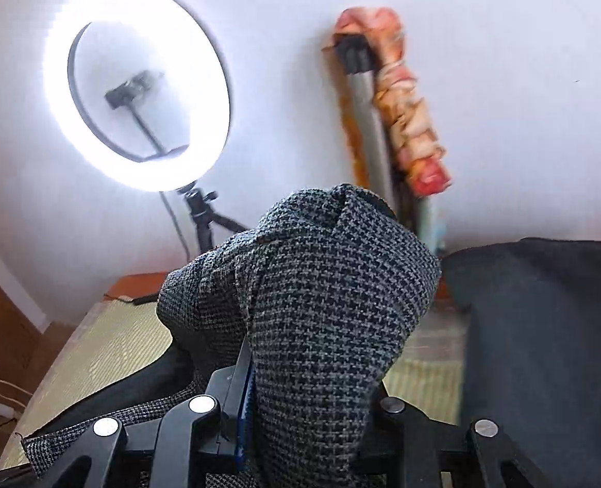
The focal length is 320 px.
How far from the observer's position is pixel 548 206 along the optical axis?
0.284 meters

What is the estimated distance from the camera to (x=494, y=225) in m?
0.328

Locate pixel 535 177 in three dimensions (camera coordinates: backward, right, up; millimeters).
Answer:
(-272, 253, 76)

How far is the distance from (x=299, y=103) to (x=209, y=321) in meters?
0.255

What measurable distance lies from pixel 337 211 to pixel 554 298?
21.5 centimetres

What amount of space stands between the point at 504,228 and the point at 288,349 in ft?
1.155

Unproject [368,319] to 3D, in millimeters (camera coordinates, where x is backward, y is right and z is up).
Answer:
(-73, 16, -18)

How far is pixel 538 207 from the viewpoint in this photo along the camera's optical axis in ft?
0.954

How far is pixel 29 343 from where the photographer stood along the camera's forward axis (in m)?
1.194

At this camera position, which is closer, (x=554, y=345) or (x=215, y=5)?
(x=554, y=345)

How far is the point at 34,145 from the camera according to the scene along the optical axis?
1.519 ft

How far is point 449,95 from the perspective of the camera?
256mm

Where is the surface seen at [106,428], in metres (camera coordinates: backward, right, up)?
(-0.059, -0.048, -0.045)

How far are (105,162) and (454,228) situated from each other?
1.396 feet

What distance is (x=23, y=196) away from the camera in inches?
23.93

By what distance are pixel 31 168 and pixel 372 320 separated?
0.787m

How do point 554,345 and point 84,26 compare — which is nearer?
point 554,345

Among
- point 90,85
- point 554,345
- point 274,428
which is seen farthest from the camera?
point 90,85

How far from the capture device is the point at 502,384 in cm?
16.0

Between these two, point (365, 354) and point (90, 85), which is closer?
point (365, 354)

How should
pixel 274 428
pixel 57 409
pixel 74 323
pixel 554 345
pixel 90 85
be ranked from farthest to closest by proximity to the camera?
pixel 74 323, pixel 57 409, pixel 90 85, pixel 554 345, pixel 274 428

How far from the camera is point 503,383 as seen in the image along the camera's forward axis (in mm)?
160

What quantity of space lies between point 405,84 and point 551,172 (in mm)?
200
